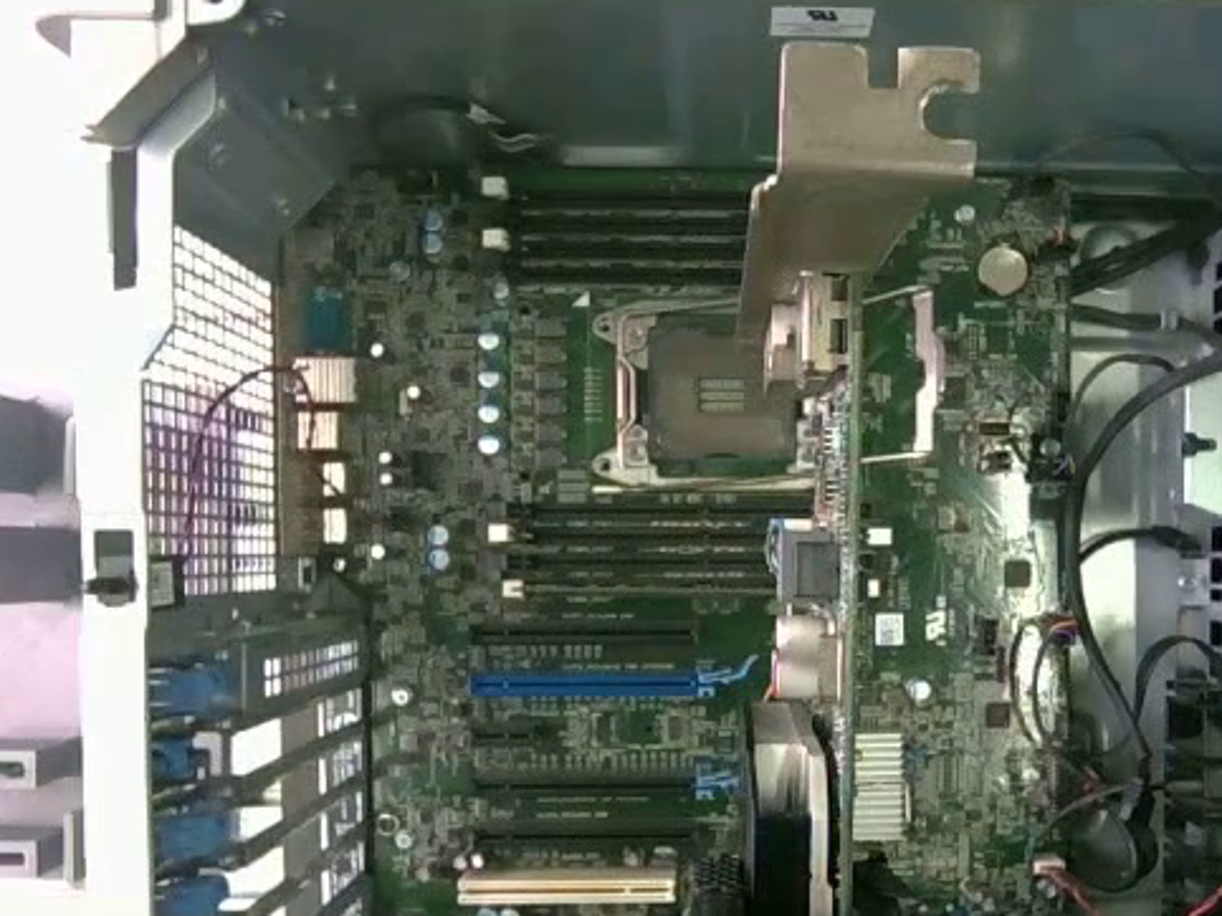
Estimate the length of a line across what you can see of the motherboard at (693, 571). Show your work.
Real size ≈ 28.1 cm
Opposite edges: (360, 577), (1053, 566)
Size in pixels = sqrt((1053 - 360)^2 + (577 - 566)^2) = 693 px
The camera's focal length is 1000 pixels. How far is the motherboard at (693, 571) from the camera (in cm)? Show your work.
Depth = focal length * real size / size in pixels = 1000 * 28.1 / 693 = 40.5 cm
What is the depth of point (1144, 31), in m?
0.28
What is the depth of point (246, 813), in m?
0.30
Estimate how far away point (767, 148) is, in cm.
38.2
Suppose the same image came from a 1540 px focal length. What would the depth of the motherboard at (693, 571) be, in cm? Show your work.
Depth = focal length * real size / size in pixels = 1540 * 28.1 / 693 = 62.4 cm
